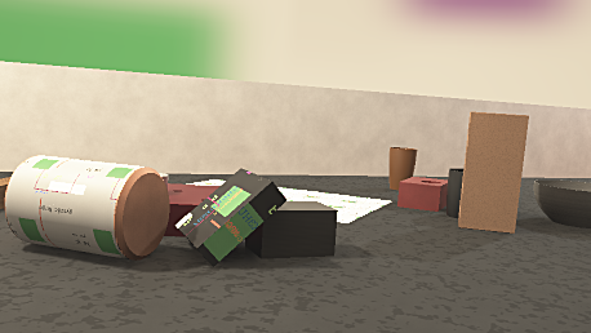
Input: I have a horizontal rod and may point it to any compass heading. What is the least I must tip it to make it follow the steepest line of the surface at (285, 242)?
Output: Approx. 90 deg.
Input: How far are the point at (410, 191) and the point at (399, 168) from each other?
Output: Approx. 18.0 centimetres.
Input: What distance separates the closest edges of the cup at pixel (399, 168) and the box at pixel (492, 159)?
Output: Approx. 26.3 centimetres.
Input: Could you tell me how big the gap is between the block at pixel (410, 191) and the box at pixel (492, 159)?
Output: Approx. 7.1 centimetres.
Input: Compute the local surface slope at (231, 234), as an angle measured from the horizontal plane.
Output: Approx. 90 deg.
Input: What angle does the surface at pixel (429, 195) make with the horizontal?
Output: Approx. 90 deg.
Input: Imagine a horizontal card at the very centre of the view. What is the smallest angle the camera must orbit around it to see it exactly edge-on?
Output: Approx. 6 deg.
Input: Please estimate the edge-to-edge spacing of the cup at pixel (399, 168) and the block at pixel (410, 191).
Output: Approx. 9.1 centimetres.
